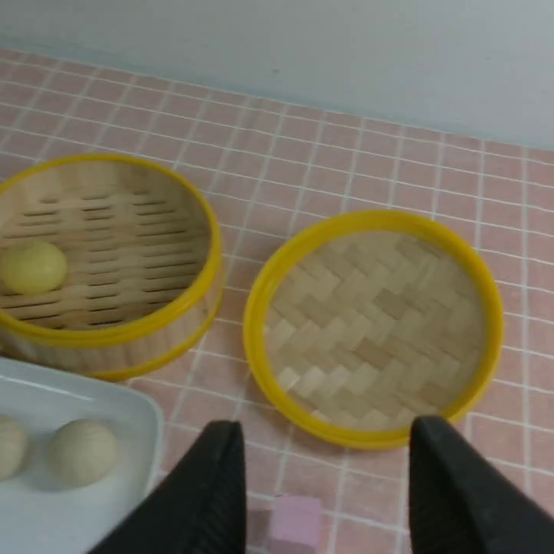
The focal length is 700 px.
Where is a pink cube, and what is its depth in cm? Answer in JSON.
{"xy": [294, 518], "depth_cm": 49.7}
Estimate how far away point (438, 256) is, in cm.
61.8
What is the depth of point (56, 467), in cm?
51.6
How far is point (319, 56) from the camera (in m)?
0.81
